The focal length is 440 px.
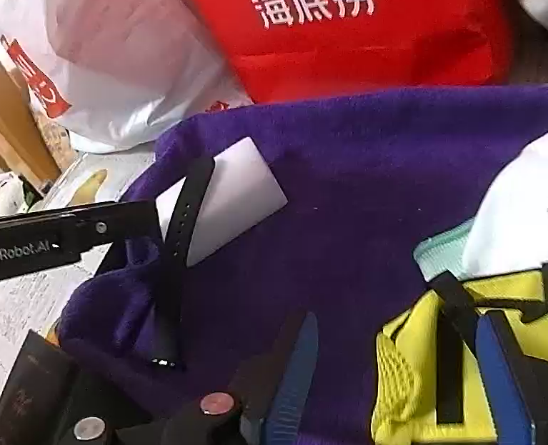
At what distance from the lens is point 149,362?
256mm

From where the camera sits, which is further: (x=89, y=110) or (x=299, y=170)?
(x=89, y=110)

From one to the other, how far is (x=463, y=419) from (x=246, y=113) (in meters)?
0.249

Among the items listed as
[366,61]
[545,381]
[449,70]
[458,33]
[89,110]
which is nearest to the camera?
[545,381]

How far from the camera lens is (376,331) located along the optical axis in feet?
0.657

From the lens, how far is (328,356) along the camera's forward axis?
0.205m

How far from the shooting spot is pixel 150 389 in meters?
0.203

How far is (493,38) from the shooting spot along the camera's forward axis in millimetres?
231

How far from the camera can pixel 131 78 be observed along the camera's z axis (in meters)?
0.360

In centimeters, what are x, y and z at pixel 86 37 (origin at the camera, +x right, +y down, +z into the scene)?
(-16.8, -14.8, 32.6)

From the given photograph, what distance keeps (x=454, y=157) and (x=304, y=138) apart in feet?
0.343

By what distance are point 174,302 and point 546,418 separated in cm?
22.0

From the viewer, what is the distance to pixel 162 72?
37.0 cm

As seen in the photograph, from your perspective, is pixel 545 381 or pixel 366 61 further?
pixel 366 61

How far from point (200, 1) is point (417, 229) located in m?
0.251

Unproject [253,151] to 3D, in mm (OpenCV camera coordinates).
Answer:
(-14, -45, 282)

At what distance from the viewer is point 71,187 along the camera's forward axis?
1.574ft

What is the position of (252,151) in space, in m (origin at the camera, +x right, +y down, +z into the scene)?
(-0.015, -0.045, 0.282)

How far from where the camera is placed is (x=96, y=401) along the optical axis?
20.1 cm

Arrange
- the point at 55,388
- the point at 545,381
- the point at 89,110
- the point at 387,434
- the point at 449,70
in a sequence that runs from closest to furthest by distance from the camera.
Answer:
the point at 545,381 < the point at 387,434 < the point at 55,388 < the point at 449,70 < the point at 89,110

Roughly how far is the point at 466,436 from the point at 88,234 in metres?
0.182

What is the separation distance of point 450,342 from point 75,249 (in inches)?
6.19

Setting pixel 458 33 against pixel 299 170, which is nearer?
pixel 458 33
